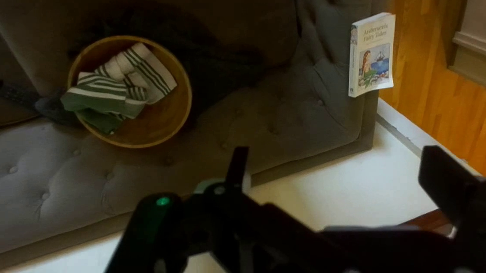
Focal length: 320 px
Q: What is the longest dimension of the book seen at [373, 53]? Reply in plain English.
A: At its longest, the book seen at [373, 53] measures roughly 209 mm.
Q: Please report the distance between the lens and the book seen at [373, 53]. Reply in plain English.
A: The book seen at [373, 53] lies at roughly 836 mm from the camera.
